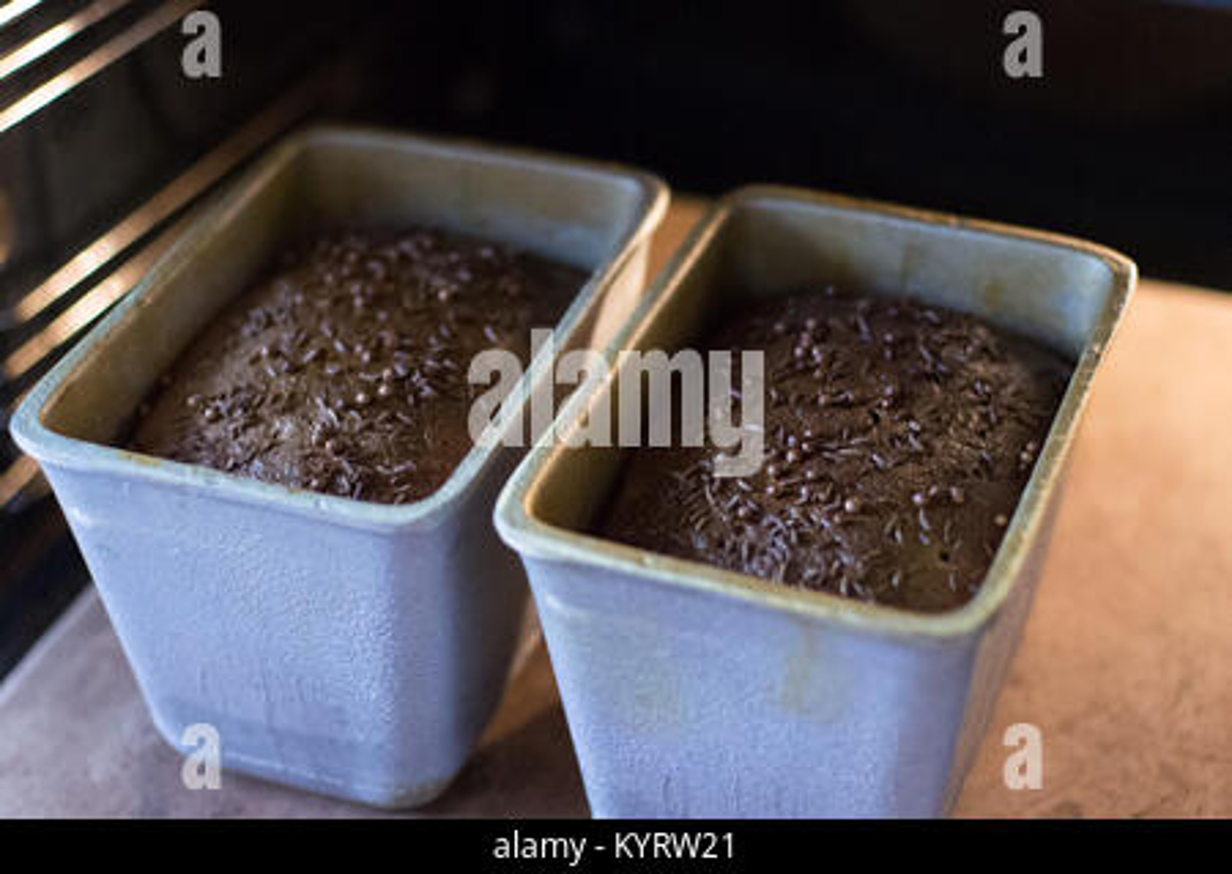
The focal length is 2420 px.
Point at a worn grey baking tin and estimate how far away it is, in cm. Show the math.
Pixel: (313, 568)
Endpoints: (225, 765), (433, 141)
Size in the image = sqrt((433 - 225)^2 + (765 - 141)^2) = 658 px
Physical size ≈ 16.9 cm
Depth = focal length * physical size / size in the image = 2420 * 16.9 / 658 = 62.2 cm
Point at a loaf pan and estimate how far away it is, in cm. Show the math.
Pixel: (770, 647)
Endpoints: (666, 812), (962, 220)
Size in the image = sqrt((962 - 666)^2 + (812 - 220)^2) = 662 px
Physical size ≈ 15.8 cm
Depth = focal length * physical size / size in the image = 2420 * 15.8 / 662 = 57.8 cm
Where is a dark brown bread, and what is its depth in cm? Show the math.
Pixel: (858, 453)
Endpoints: (595, 530), (1060, 387)
Size in the image = sqrt((1060 - 595)^2 + (530 - 387)^2) = 486 px
Physical size ≈ 12.2 cm
Depth = focal length * physical size / size in the image = 2420 * 12.2 / 486 = 60.7 cm
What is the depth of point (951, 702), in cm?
55.3
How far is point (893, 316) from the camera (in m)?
0.649
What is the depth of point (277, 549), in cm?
58.6
